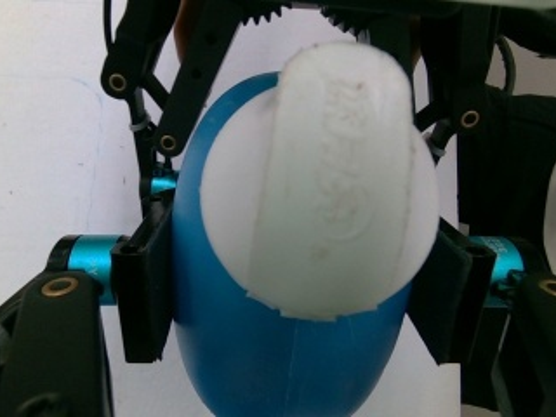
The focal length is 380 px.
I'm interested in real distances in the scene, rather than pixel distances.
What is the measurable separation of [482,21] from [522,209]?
0.367 metres

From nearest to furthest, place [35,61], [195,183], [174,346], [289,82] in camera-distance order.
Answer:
1. [289,82]
2. [195,183]
3. [174,346]
4. [35,61]

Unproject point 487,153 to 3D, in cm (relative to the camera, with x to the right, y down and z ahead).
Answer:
(23.0, -6.1, 43.2)

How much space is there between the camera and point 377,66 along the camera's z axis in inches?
2.51

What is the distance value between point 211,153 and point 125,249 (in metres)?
0.027

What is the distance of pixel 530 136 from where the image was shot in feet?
1.394

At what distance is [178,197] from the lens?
0.088 metres

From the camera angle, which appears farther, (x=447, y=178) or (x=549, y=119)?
(x=549, y=119)

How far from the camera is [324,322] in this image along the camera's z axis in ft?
0.258

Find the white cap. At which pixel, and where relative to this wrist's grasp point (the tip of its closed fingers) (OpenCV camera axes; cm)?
[327, 183], offset (0.6, -1.1, -5.2)

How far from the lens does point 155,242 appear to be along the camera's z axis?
0.080 metres

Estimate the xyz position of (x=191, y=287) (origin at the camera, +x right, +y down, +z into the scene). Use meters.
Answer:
(-0.020, 0.018, 0.084)

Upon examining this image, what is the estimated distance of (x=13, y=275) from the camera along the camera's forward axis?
0.280 metres

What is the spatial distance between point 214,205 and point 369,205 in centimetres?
2.8

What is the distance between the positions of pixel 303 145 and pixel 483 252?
4.9cm

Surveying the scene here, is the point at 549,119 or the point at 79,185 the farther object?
the point at 549,119

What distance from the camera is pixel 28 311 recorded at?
0.200 ft

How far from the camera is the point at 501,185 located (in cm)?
42.8
